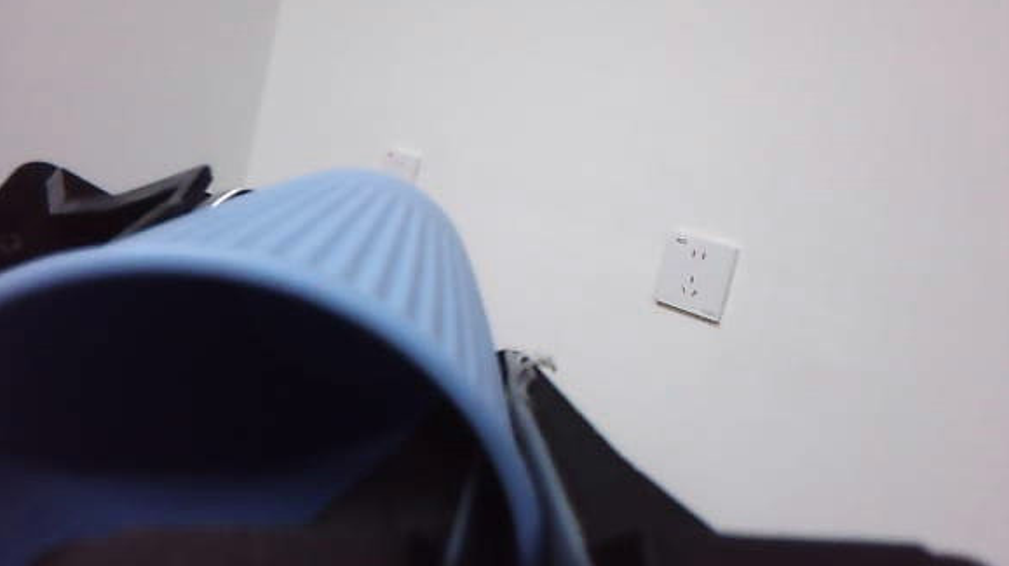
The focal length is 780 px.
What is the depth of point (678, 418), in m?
0.911
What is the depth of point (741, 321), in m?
0.867
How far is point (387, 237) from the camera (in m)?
0.129
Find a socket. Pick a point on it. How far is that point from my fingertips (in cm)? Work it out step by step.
Where the fingertips would meet: at (511, 380), depth ≈ 13.4 cm
Socket: at (696, 272), depth ≈ 90.1 cm
Ahead = object depth - fingertip depth = 90.1 - 13.4 = 76.7 cm
Right of the fingertips ≈ 21.1 cm
Down from the fingertips ≈ 2.4 cm
Straight-line distance = sqrt(ahead^2 + right^2 + down^2) = sqrt(76.7^2 + 21.1^2 + 2.4^2) = 79.6 cm
